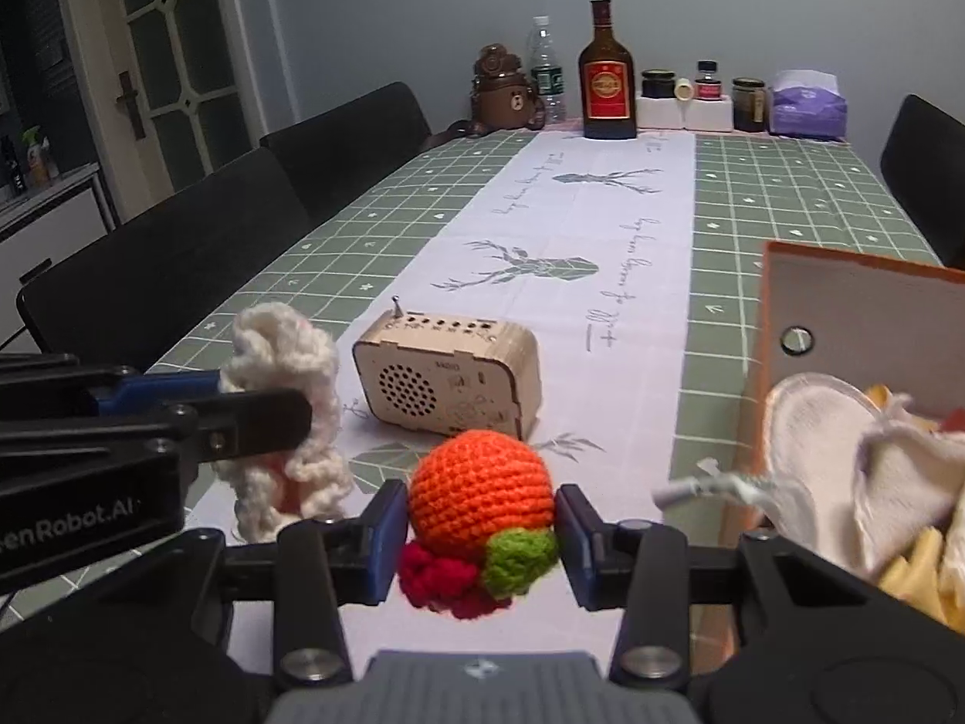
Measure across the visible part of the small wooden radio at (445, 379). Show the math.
Physical span ~ 8.1 cm
Edges: (434, 434), (458, 315)
Span in pixels = sqrt((458 - 434)**2 + (434 - 315)**2) = 121 px
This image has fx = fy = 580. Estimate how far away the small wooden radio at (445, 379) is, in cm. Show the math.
Depth = focal length * physical span / span in pixels = 580 * 8.1 / 121 = 38.8 cm
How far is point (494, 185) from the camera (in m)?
0.809
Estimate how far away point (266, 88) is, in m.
1.296
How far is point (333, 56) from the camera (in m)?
1.194
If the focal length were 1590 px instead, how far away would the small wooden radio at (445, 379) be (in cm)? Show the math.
Depth = focal length * physical span / span in pixels = 1590 * 8.1 / 121 = 106.4 cm
